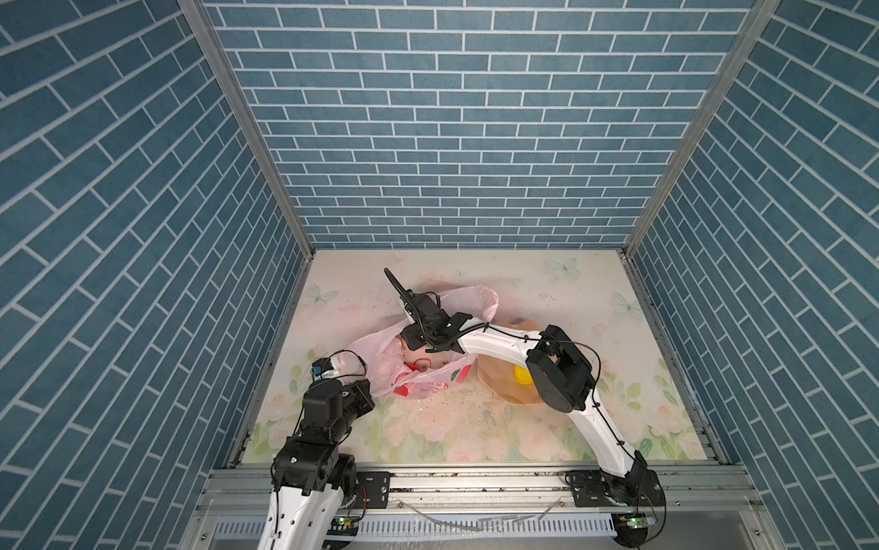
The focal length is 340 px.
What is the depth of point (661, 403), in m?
0.887
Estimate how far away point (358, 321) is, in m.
1.053
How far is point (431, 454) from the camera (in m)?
0.804
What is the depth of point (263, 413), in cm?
86.8
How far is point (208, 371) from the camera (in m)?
0.760
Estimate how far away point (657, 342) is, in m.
1.020
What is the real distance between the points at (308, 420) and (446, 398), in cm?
38.9
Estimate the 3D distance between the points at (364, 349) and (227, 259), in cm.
40.0
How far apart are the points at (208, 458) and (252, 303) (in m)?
0.377
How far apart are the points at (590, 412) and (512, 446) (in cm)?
29.7
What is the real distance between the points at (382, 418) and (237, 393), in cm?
38.4
